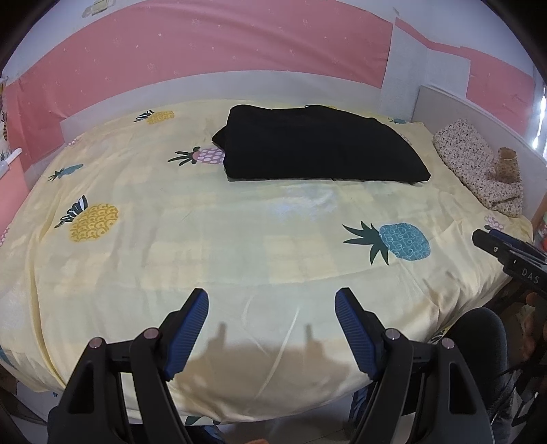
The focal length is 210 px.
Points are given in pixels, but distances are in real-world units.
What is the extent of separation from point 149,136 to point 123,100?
1.263 feet

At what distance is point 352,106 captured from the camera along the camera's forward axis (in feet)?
2.973

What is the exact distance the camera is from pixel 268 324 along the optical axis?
0.197m

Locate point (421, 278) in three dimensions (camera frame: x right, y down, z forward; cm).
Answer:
(21.9, 6.4, 24.4)

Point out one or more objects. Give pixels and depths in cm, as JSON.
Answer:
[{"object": "black garment", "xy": [318, 145], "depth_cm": 40.8}, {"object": "yellow pineapple sheet", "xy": [222, 246], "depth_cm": 26.9}]

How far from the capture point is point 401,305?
0.703 feet

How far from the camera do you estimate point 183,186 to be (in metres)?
0.363

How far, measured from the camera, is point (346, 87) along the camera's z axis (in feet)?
2.705

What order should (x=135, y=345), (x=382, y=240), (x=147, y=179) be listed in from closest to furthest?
(x=135, y=345), (x=382, y=240), (x=147, y=179)

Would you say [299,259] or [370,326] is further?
[299,259]

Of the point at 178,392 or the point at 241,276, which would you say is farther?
the point at 241,276

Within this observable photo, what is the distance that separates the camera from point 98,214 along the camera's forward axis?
0.291 meters

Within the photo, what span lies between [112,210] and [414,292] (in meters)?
0.500

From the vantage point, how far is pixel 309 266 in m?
0.255

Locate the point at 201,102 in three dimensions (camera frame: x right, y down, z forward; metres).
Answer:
(-0.293, -0.559, 0.733)

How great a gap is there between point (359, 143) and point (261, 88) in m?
0.626

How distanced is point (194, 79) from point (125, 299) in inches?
35.10

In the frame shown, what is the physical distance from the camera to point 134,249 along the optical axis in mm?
250
